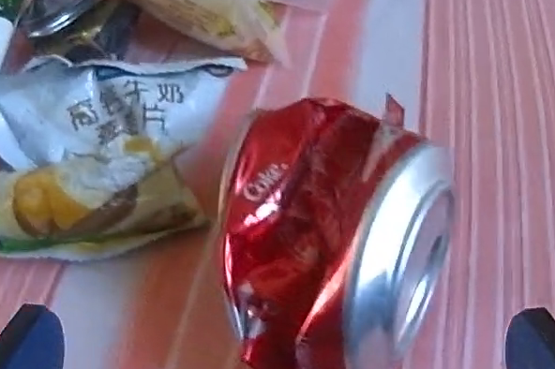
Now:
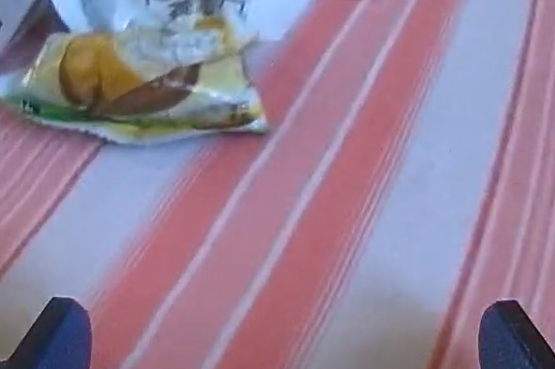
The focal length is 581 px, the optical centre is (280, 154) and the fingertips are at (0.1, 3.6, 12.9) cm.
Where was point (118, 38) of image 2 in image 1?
[59, 172]
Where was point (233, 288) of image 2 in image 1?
out of view
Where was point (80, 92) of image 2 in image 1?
[35, 226]
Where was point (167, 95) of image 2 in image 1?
[114, 213]
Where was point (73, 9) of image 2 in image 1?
[11, 149]
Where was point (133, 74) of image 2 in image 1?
[81, 204]
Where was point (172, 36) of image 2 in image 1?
[107, 163]
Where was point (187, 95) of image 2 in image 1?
[131, 209]
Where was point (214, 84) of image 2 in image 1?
[153, 194]
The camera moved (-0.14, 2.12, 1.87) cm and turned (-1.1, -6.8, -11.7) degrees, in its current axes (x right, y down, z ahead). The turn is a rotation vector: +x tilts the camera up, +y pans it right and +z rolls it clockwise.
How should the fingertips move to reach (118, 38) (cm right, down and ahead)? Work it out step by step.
Match in image 1: (59, 172)
Lens distortion: large, but it mostly cancels out here
With the camera's turn undone = (59, 172) rotated by (1.1, 6.8, 11.7) degrees = (136, 124)
Shift in y = 124 - 38 = 86 px
Pixels from centre = 124 - 154 = -30 px
Depth = (focal length * move down - pixels from centre * move ahead) / shift = (581 * 2.12 - (-30) * 1.87) / 86 = (1231.72 - (-56.1)) / 86 = 1287.82 / 86 = 15.0 cm
Right of the camera: about -4.4 cm
Down from the camera: about -3.1 cm
Offset = (right, down, depth) - fingertips = (-4.4, -3.1, 15.0) - (0.1, 3.6, 12.9) = (-4.5, -6.7, 2.1) cm
Between the fingers? no
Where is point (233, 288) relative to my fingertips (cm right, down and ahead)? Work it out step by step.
Match in image 1: out of view, so can't triangulate
Depth by eye: about 13.2 cm
Right of the camera = (x - centre x) * depth / focal length = (233 - 280) * 13.2 / 581 = -1.1 cm
Down from the camera = (y - centre y) * depth / focal length = (288 - 154) * 13.2 / 581 = 3.0 cm
Offset = (right, down, depth) - fingertips = (-1.1, 3.0, 13.2) - (0.1, 3.6, 12.9) = (-1.2, -0.6, 0.3) cm
Between the fingers? yes
